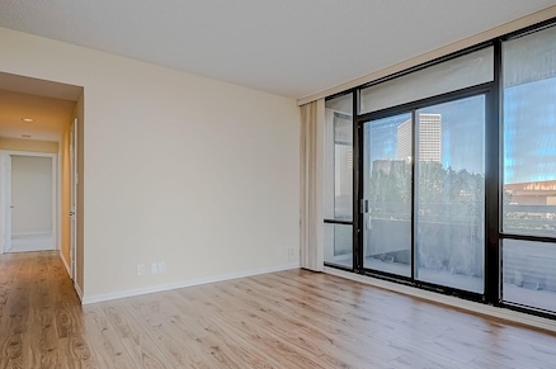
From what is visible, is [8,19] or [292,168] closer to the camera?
[8,19]

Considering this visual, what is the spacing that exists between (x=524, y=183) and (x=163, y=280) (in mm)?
4288

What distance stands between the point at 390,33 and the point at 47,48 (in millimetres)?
3574

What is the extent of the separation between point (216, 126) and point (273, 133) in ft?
3.21

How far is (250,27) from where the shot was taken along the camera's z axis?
3.36m

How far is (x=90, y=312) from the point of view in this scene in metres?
3.79

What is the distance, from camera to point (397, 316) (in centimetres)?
330

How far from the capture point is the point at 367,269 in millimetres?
4704

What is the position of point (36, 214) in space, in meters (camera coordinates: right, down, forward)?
(-7.20, 0.93, 11.26)

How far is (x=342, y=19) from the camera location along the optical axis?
313 cm

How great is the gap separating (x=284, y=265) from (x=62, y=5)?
4250mm

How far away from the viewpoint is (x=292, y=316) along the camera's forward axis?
3.44 metres

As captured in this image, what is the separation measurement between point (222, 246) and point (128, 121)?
2.06 metres

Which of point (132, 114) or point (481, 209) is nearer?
point (481, 209)

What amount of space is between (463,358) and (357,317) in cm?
111

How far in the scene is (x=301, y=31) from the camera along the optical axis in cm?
339

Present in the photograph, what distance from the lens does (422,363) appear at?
2.35 meters

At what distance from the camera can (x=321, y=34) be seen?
11.3 ft

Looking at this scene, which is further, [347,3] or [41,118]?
[41,118]

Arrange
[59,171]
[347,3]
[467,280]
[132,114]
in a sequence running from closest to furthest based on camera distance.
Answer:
[347,3] → [467,280] → [132,114] → [59,171]

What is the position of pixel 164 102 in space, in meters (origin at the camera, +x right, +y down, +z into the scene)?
(-1.42, -1.06, 4.61)

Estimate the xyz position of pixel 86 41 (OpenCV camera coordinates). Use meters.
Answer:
(-1.99, -1.52, 3.91)

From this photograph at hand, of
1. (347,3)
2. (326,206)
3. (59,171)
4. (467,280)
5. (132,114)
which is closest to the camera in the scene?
(347,3)
